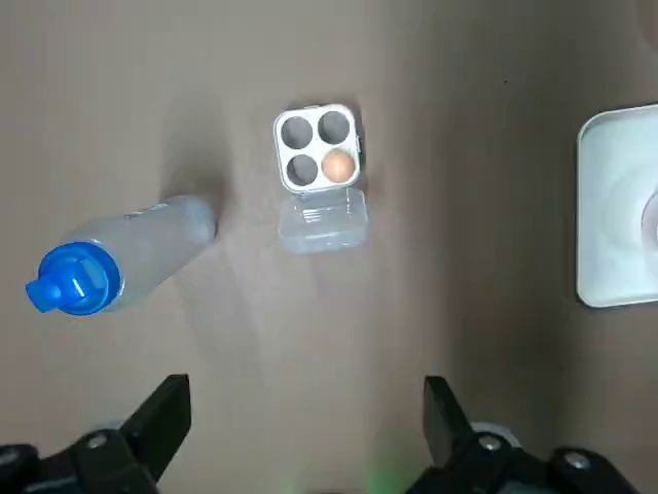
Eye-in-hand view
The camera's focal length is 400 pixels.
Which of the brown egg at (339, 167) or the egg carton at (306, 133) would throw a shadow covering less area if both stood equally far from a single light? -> the brown egg
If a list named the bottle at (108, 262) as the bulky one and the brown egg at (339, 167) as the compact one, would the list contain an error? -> no
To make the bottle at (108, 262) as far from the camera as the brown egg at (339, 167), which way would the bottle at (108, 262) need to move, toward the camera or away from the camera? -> away from the camera
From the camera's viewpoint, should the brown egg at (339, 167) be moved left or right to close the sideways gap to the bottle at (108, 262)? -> left
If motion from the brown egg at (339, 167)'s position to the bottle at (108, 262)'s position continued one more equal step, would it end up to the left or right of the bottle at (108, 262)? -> left
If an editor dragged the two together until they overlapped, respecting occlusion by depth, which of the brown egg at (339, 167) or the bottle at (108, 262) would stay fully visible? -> the bottle
